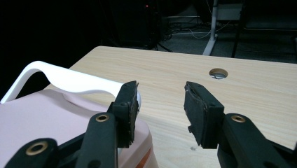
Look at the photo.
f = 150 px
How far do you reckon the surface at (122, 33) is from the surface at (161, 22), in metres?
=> 0.48 metres
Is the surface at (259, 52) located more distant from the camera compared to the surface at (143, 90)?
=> yes
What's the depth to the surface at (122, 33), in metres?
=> 1.75 metres
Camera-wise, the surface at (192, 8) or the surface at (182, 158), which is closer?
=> the surface at (182, 158)
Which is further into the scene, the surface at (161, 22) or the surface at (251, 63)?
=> the surface at (161, 22)
